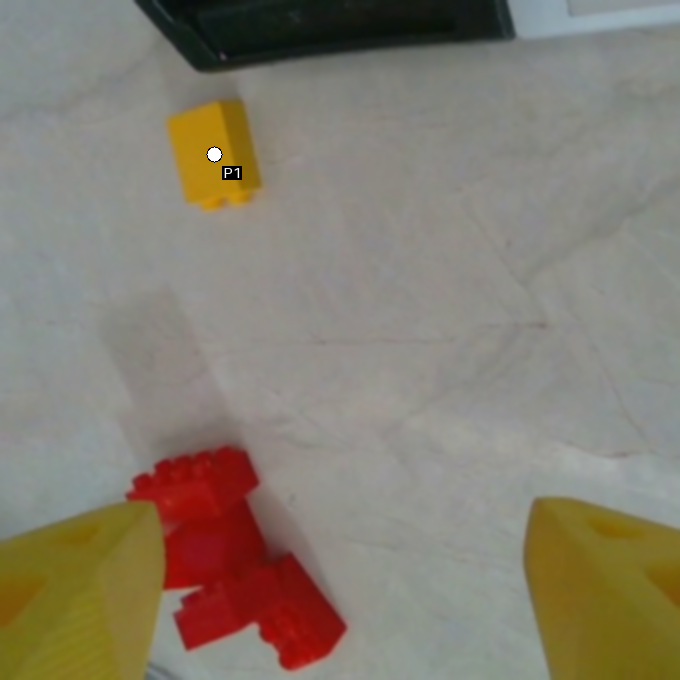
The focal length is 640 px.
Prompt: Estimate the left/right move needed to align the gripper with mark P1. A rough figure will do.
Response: Probably 5 cm left.

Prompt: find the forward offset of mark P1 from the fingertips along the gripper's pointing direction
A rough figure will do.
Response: 20 cm more.

